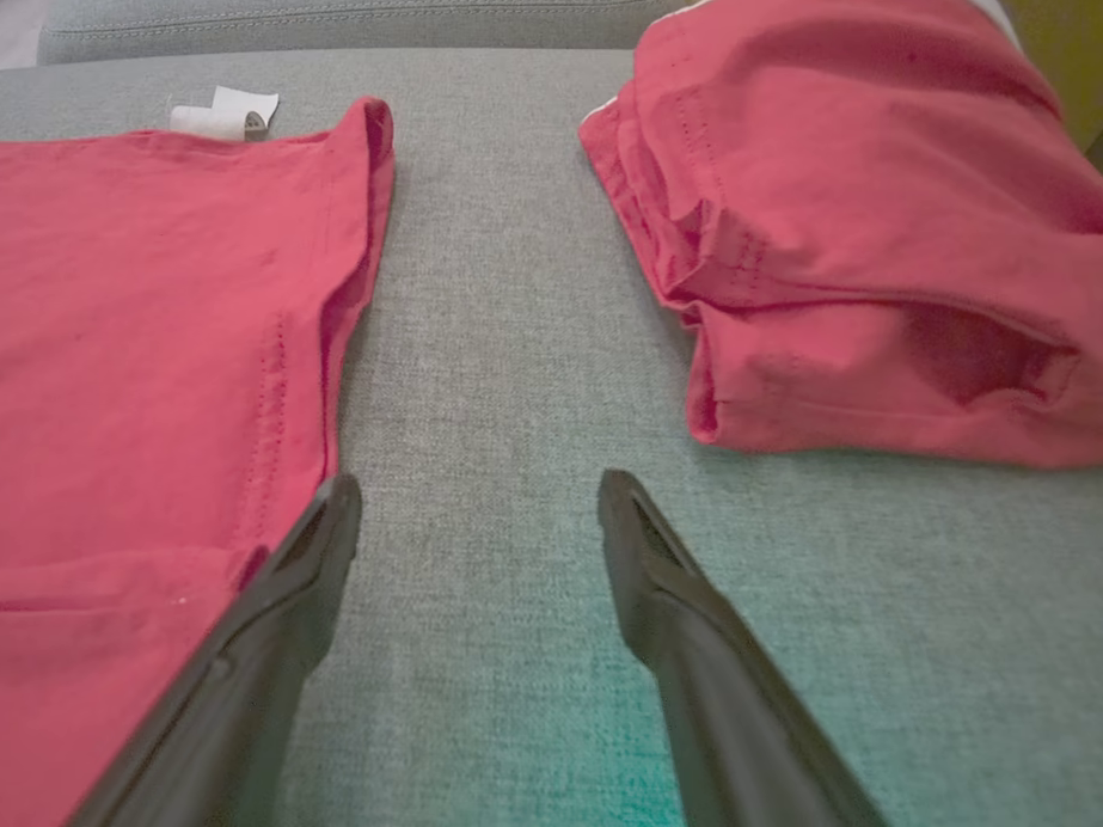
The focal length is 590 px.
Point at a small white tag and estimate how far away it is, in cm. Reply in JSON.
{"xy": [224, 114], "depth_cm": 21.2}
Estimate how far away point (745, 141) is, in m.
0.158
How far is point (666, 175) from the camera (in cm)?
15.5
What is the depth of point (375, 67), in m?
0.270
